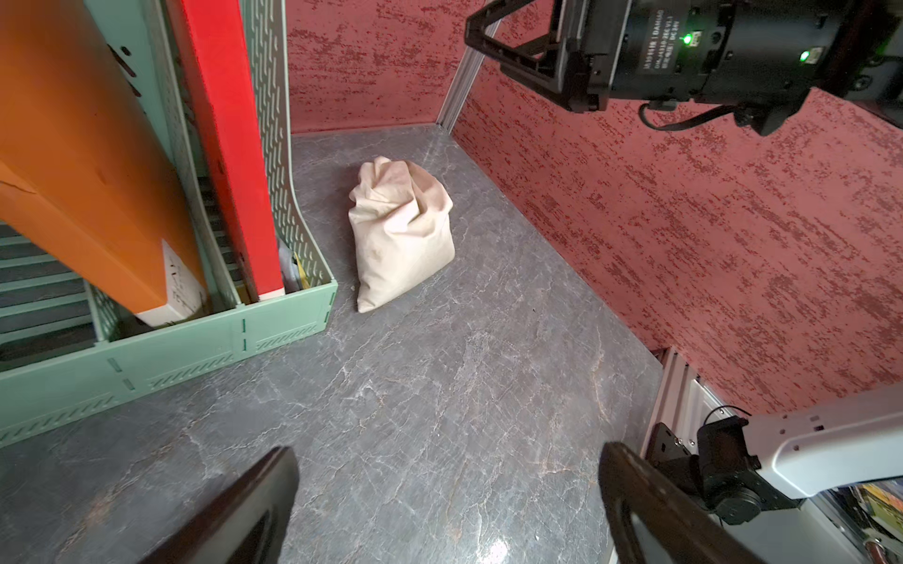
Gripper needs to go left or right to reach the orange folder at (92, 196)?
left
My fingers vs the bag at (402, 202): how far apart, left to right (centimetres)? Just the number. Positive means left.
5.7
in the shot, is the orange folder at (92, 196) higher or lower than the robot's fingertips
higher
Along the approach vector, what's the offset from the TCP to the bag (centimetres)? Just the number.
33.6
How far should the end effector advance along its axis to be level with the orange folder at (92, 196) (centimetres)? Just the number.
11.6
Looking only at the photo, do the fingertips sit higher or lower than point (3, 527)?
higher
